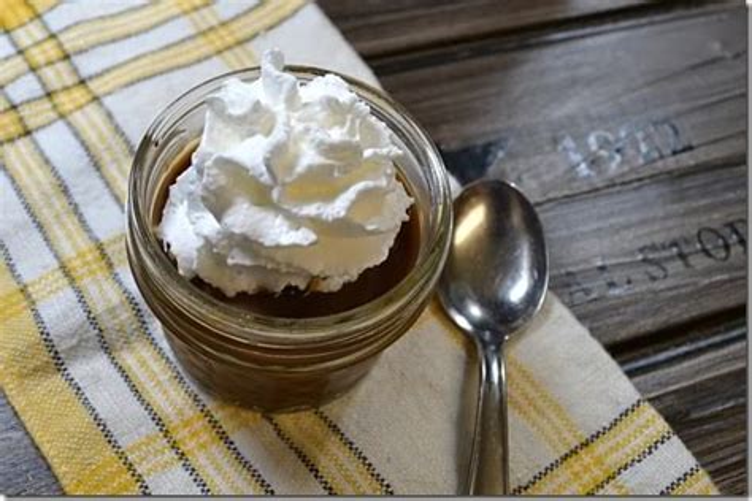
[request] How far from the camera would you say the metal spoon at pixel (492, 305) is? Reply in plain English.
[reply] From the lens, the metal spoon at pixel (492, 305) is about 0.408 meters away.
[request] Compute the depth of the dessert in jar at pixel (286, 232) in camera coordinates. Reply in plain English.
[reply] In this image, the depth of the dessert in jar at pixel (286, 232) is roughly 0.342 meters.
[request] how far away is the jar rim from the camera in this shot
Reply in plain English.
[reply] The range from the camera to the jar rim is 0.341 meters.
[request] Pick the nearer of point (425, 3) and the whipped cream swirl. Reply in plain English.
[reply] In the depth comparison of point (425, 3) and the whipped cream swirl, the closer one is the whipped cream swirl.
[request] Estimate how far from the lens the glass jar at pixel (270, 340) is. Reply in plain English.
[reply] The distance from the camera to the glass jar at pixel (270, 340) is 0.345 meters.
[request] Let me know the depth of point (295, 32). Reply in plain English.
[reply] The distance between the lens and point (295, 32) is 0.453 meters.
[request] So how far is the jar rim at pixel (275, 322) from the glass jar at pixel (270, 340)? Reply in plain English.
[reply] A string stretched from the jar rim at pixel (275, 322) to the glass jar at pixel (270, 340) would measure 0.006 meters.
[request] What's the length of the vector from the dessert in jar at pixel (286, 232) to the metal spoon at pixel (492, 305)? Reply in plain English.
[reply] The dessert in jar at pixel (286, 232) and the metal spoon at pixel (492, 305) are 0.083 meters apart.
